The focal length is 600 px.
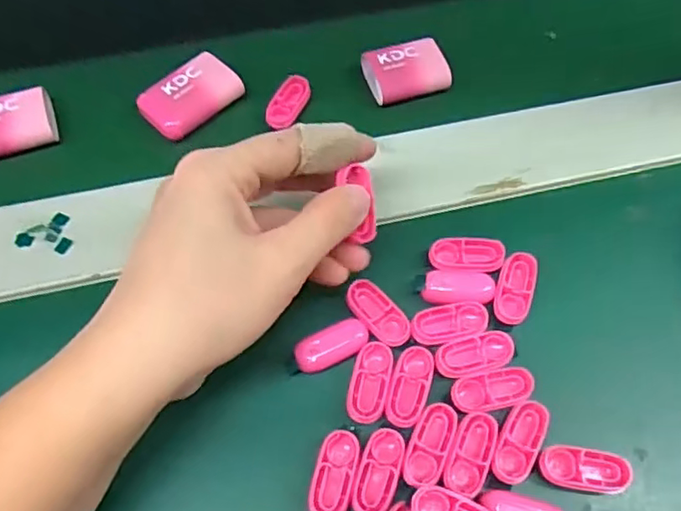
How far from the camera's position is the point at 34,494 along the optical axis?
0.18 meters

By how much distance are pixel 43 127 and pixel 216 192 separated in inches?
6.11

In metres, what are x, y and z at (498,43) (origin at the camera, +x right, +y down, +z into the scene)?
(0.097, -0.130, 0.368)

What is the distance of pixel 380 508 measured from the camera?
0.23 m

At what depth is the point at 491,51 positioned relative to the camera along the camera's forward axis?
36.7cm

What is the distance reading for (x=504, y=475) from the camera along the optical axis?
238mm

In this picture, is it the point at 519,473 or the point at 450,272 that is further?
the point at 450,272

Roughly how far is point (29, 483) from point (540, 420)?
0.19 m

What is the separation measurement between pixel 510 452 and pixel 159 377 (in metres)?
0.14

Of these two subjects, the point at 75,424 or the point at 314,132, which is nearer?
the point at 75,424

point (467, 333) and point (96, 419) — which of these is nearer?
point (96, 419)

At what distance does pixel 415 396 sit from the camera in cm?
25.0

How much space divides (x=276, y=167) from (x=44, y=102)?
16.5 cm

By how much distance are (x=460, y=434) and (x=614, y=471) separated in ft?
0.20

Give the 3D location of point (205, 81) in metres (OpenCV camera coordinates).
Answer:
(-0.073, -0.094, 0.324)

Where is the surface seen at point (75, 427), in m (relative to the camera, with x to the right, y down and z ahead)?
(-0.079, 0.051, 0.179)

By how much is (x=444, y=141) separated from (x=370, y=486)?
178mm

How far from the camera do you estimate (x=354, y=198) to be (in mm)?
238

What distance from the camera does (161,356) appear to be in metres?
0.19

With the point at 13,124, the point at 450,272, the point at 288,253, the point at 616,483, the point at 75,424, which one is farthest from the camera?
the point at 13,124

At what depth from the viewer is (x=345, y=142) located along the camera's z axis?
248 millimetres

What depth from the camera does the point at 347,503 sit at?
230mm

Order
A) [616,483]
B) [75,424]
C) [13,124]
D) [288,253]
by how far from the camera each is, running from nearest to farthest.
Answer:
[75,424] < [288,253] < [616,483] < [13,124]
